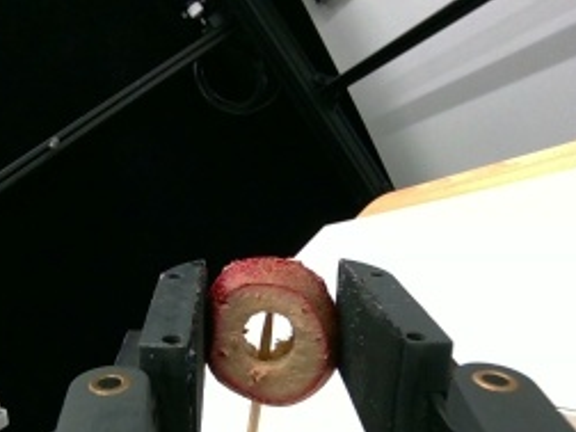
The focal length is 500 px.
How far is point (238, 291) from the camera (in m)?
0.095
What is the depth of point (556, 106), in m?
1.361
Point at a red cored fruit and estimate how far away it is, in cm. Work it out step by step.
Pixel: (261, 284)
Edge pixels: (214, 329), (338, 333)
Apparent size = sqrt((338 - 214)^2 + (333 - 329)^2) = 124 px
True size: about 2.4 cm
Depth = focal length * true size / apparent size = 500 * 2.4 / 124 = 9.7 cm
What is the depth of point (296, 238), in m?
1.461
